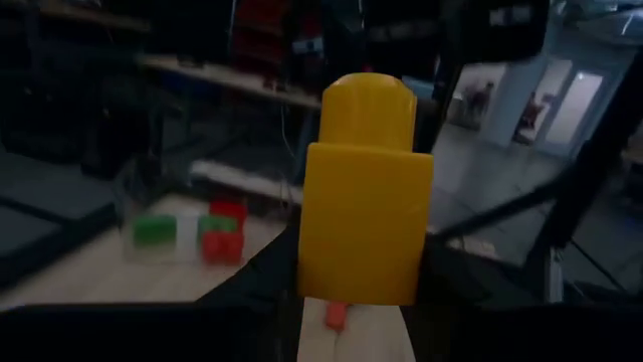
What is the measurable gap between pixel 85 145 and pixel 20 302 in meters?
2.409

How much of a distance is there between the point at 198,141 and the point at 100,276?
3045mm

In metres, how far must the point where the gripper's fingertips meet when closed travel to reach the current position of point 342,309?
0.382

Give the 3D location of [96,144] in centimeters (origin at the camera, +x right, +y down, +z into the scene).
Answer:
(-156.3, -27.4, 222.0)

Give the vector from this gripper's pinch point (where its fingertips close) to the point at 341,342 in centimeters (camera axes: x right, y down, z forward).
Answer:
(1.2, 18.5, 30.9)

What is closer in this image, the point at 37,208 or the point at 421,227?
the point at 421,227

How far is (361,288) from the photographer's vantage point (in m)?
0.079

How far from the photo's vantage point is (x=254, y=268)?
0.237 feet

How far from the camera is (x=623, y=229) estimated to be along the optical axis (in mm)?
3267

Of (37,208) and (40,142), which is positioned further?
(40,142)

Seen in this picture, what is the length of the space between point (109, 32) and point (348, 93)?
377.4 cm

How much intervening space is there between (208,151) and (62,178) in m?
1.176

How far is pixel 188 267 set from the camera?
1.582 ft

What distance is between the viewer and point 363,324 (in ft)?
1.499

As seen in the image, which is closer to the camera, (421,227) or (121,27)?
(421,227)

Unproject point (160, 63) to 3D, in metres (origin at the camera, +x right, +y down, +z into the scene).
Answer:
(-1.439, -1.058, 2.841)

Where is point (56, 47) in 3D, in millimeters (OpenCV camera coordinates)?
(-2111, -1077, 2544)

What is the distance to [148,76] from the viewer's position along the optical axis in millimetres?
3380

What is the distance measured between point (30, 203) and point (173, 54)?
6.709 ft

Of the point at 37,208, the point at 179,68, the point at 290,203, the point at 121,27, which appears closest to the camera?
the point at 290,203

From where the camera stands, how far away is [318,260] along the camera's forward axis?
8.0 cm

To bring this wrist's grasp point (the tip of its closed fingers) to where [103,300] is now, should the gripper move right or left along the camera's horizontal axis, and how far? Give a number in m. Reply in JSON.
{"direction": "left", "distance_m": 0.282}

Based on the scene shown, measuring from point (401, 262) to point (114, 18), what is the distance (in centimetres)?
385.7

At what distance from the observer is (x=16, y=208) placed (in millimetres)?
1793

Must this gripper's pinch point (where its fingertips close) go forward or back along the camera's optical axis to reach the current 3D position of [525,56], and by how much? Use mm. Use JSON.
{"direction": "forward", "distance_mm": 110}

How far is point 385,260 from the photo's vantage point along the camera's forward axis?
0.079 metres

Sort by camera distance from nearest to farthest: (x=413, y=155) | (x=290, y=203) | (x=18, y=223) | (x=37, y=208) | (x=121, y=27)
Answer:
(x=413, y=155)
(x=290, y=203)
(x=18, y=223)
(x=37, y=208)
(x=121, y=27)
